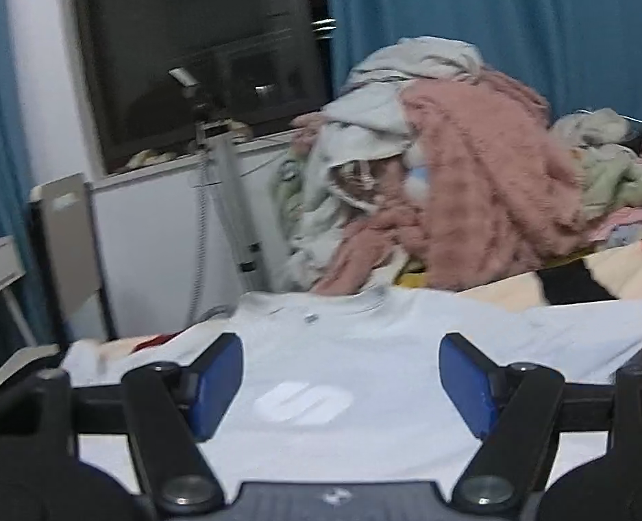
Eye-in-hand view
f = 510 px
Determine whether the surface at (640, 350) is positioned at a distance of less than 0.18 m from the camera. no
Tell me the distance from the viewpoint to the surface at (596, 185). Looks like 1.11 m.
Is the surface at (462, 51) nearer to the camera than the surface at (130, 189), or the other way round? The surface at (462, 51), it seems.
